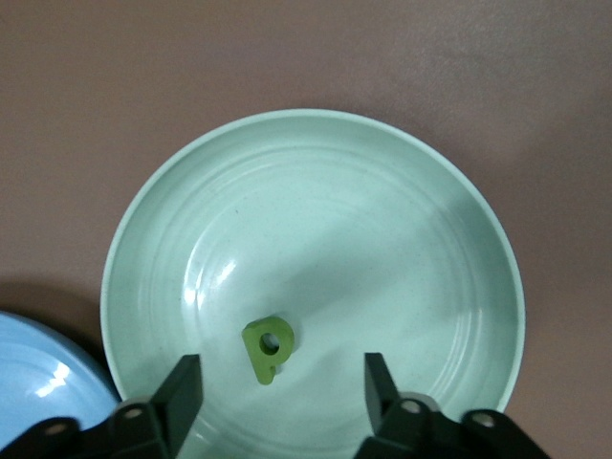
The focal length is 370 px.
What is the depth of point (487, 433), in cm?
9.6
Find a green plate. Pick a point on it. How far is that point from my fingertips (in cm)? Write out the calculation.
Where the fingertips would meet: pixel (283, 365), depth ≈ 16.4 cm
Green plate: pixel (459, 249), depth ≈ 17.5 cm
Ahead = object depth - fingertip depth = 17.5 - 16.4 = 1.1 cm
Right of the fingertips ≈ 8.3 cm
Down from the fingertips ≈ -5.1 cm
Distance = √(ahead² + right² + down²) = √(1.1² + 8.3² + (-5.1)²) = 9.8 cm
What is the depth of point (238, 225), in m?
0.19
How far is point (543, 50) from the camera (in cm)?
17.5
